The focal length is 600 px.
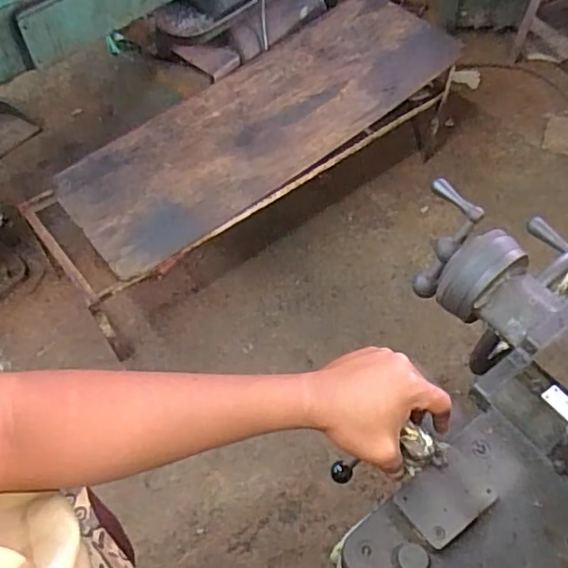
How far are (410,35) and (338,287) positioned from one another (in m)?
0.821

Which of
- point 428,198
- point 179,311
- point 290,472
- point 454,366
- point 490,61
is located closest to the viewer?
point 290,472

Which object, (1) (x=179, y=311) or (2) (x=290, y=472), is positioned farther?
(1) (x=179, y=311)

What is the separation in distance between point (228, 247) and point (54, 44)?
29.48 inches

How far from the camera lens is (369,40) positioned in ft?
6.220

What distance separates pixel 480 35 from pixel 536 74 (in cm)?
28.2

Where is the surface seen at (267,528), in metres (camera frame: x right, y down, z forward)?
(-0.037, 0.572, 1.393)

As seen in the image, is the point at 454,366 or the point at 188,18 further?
the point at 188,18

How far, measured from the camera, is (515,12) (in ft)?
7.701

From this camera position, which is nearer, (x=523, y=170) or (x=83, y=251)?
(x=83, y=251)

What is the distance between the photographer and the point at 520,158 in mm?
2068

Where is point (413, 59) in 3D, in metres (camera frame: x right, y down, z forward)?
(0.388, -0.674, 1.787)

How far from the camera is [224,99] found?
1.822 m

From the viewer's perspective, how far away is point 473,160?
6.754ft

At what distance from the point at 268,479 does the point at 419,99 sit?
118.1 centimetres

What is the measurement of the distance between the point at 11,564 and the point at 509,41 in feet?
8.467

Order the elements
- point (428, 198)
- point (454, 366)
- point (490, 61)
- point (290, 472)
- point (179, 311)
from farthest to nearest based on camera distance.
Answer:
point (490, 61)
point (428, 198)
point (179, 311)
point (454, 366)
point (290, 472)

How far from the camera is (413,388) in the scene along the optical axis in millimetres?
487

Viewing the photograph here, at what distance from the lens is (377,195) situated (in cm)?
202.3

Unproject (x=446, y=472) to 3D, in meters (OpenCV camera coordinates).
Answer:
(0.142, 0.164, 0.517)

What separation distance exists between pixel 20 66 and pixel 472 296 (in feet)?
4.577

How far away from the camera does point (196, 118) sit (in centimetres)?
179.2

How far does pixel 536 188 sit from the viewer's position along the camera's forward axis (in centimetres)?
201.6
